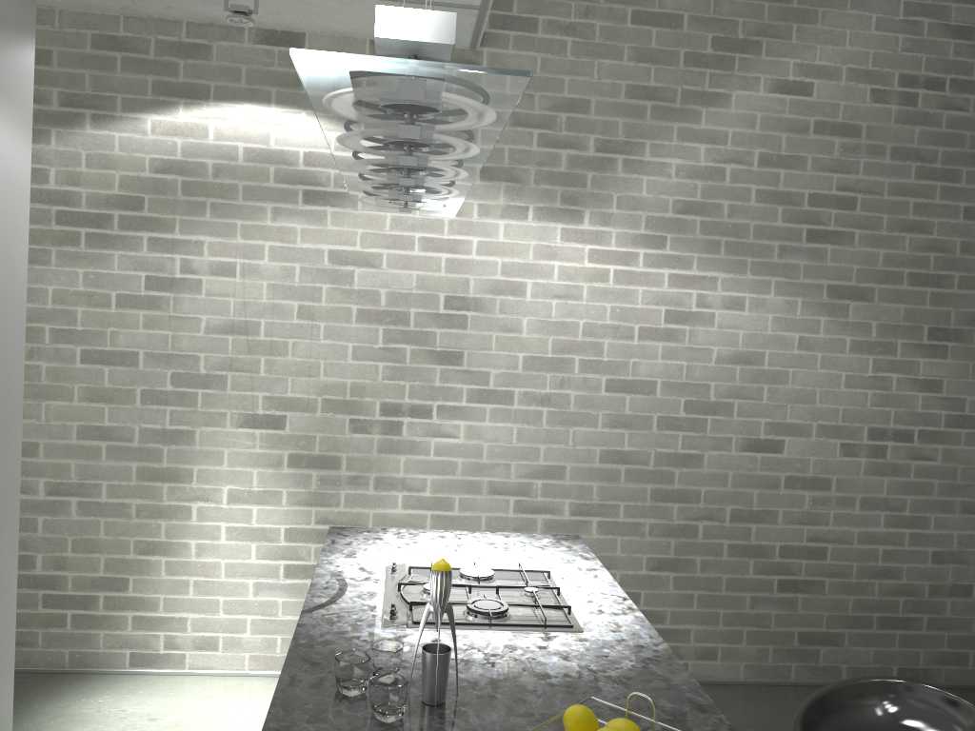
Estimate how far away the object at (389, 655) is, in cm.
177.0
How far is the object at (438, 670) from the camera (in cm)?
167.7
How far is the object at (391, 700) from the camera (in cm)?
160.2
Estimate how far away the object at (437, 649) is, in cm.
167.8
